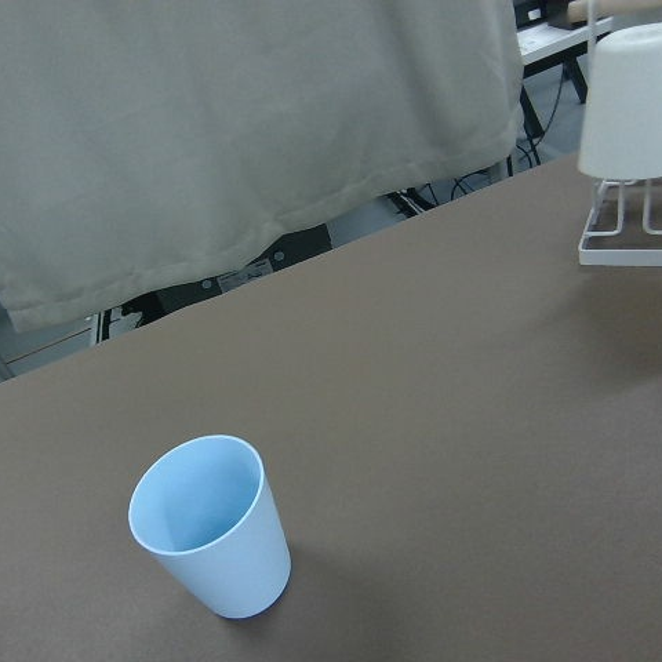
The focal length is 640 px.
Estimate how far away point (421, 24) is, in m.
1.06
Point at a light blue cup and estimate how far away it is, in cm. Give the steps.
Pixel: (203, 513)
Opposite edges: (180, 446), (235, 617)
Size in the image = √((235 - 180)² + (617 - 446)²) = 180 px
True size ≈ 9.9 cm
Depth = focal length · true size / size in the image = 640 · 9.9 / 180 = 35.2 cm
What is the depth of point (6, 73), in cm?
103.1
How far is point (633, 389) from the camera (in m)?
0.39
